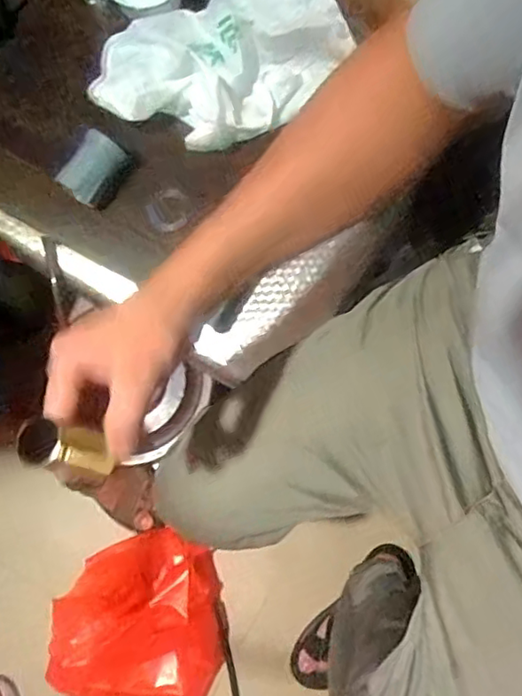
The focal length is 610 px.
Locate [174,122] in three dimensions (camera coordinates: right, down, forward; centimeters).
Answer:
(-9.1, -23.8, 64.4)

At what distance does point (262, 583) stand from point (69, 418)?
0.724 meters

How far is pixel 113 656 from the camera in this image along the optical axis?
2.926 ft

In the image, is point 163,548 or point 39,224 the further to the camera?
point 163,548

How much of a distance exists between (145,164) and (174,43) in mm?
119

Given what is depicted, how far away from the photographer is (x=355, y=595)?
0.922m

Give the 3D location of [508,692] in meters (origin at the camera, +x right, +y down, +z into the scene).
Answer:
(0.214, 0.298, 0.513)

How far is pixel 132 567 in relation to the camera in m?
0.972

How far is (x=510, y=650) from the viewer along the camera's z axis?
20.47 inches

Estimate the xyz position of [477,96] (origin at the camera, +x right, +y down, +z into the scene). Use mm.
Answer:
(134, -155, 367)

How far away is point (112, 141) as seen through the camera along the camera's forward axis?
620 millimetres

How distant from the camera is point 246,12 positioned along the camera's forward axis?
1.957 feet

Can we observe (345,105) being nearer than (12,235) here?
Yes

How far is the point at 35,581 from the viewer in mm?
1156

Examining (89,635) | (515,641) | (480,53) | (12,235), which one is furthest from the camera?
(89,635)

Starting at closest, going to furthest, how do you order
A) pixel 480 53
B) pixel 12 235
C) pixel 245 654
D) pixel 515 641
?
pixel 480 53 < pixel 515 641 < pixel 12 235 < pixel 245 654

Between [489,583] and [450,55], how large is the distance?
1.417 feet

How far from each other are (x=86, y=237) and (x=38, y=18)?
245mm

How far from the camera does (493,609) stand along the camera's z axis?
52.8cm

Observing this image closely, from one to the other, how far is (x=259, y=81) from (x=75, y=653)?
0.808 meters

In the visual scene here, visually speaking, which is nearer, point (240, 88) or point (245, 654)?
point (240, 88)

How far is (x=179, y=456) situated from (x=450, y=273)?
318 mm

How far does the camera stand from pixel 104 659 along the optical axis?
889 millimetres
